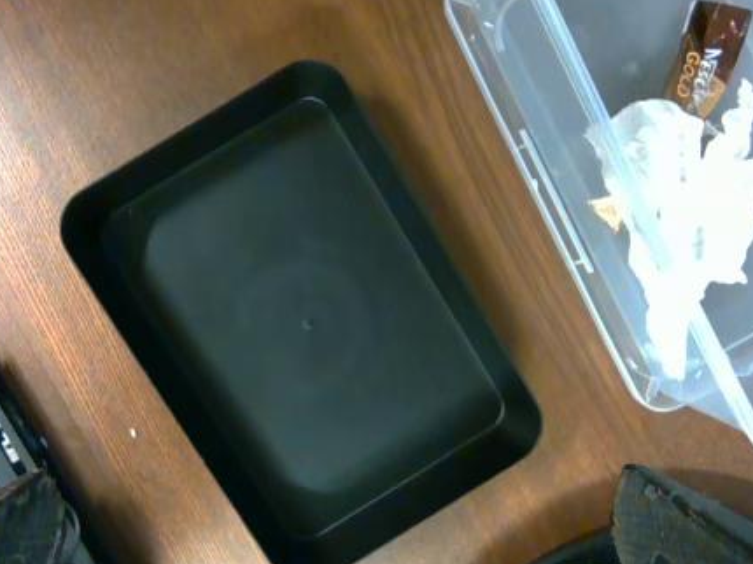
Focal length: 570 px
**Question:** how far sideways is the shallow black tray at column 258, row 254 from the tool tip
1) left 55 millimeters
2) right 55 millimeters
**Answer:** 1)

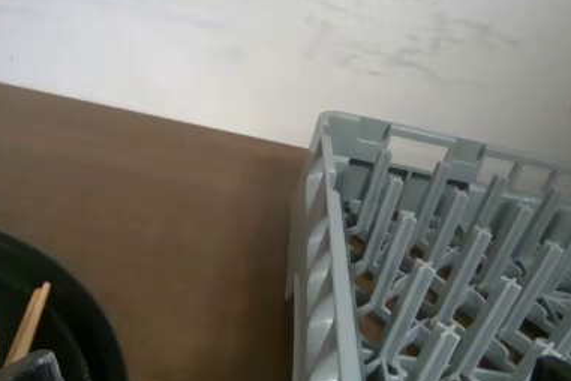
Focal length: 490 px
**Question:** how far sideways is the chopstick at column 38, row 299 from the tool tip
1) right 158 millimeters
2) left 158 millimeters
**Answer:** 2)

